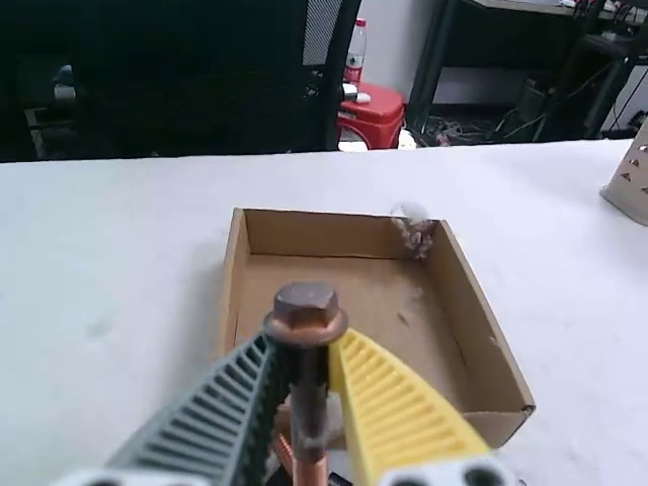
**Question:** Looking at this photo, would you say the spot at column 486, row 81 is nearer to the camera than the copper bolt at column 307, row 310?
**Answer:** No

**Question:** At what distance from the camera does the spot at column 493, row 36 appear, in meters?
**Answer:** I'd say 2.062 meters.

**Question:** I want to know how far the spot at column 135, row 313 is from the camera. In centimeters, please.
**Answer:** About 31.0 centimeters.

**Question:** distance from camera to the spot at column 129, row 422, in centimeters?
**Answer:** Approximately 24.6 centimeters.

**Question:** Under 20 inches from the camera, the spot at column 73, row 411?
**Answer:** Yes

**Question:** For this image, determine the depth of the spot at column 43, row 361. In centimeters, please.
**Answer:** About 27.1 centimeters from the camera.

